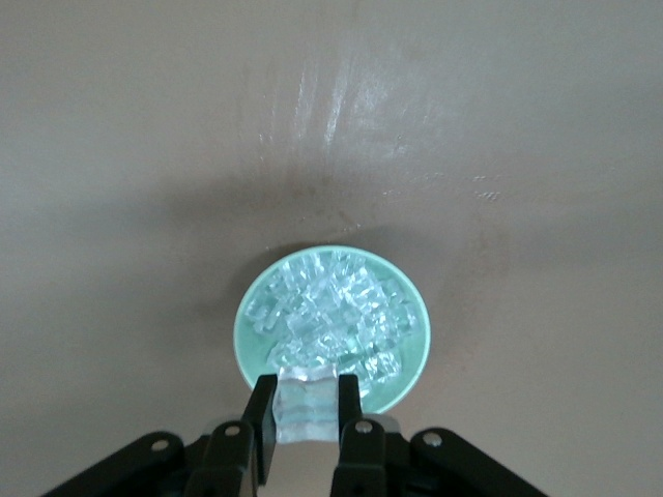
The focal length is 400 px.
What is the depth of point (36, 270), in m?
0.31
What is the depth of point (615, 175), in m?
0.30
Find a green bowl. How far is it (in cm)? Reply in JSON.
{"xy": [252, 346], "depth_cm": 28.1}
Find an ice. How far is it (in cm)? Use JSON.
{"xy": [305, 409], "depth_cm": 14.4}
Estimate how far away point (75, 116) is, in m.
0.28
